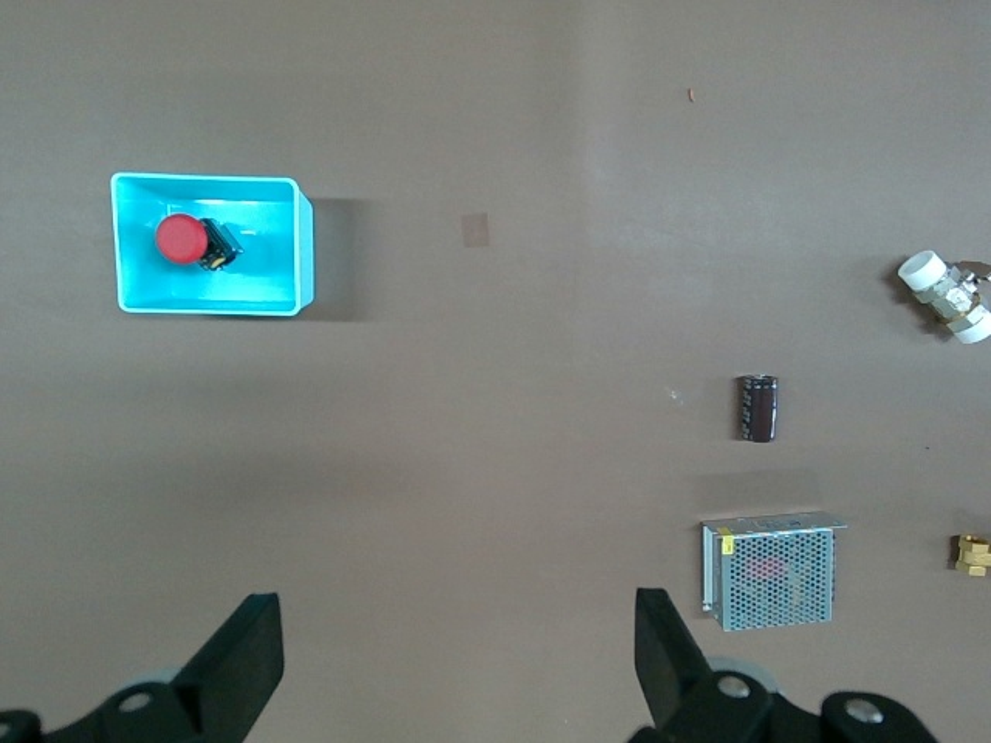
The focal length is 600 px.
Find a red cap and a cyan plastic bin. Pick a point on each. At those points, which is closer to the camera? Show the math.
Red cap: pixel (180, 236), depth ~ 46.4 cm
Cyan plastic bin: pixel (267, 212), depth ~ 54.3 cm
Depths: 46.4 < 54.3
Closer: red cap
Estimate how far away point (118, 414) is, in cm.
56.5
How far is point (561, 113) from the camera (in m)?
0.543
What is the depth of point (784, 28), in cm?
54.0
